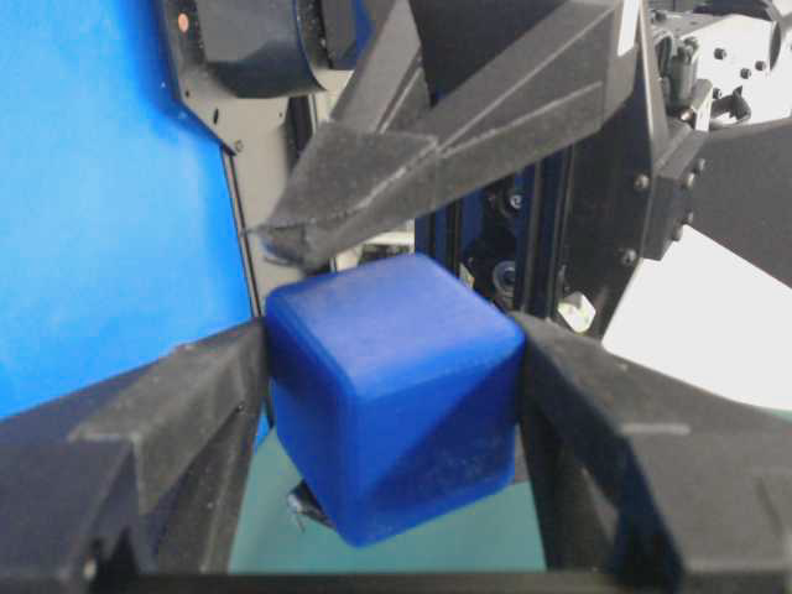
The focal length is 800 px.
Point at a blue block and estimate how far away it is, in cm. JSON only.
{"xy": [394, 364], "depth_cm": 13.0}
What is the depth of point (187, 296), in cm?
58.6
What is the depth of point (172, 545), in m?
0.12
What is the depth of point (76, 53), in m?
0.45
